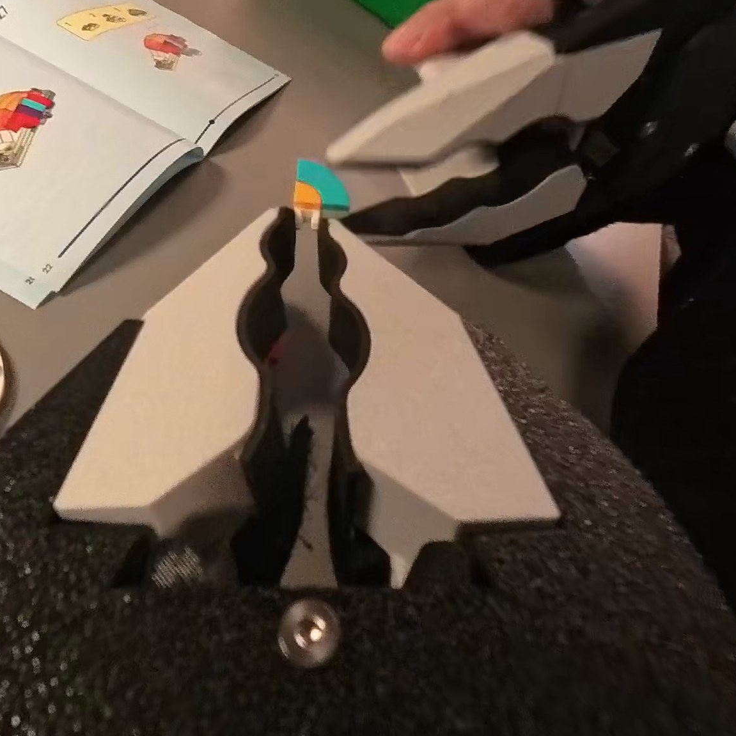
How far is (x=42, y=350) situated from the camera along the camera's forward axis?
0.18 m

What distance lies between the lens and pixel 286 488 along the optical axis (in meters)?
0.20

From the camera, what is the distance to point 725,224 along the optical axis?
244 millimetres

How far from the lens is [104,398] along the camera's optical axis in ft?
0.25

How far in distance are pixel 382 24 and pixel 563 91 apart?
15.73 inches

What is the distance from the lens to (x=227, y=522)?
7.4 centimetres

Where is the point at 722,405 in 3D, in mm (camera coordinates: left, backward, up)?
(-126, -211, -9)

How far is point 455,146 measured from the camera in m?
0.13

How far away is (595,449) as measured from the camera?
3.17 inches

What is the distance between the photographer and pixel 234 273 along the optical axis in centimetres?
10.3

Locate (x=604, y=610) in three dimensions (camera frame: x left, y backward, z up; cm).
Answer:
(-2.4, -6.5, -2.4)

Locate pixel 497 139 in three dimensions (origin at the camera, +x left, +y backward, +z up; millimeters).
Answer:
(-36, -142, 66)

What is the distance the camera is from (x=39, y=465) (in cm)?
6.8

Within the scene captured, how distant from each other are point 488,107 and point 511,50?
0.02 m
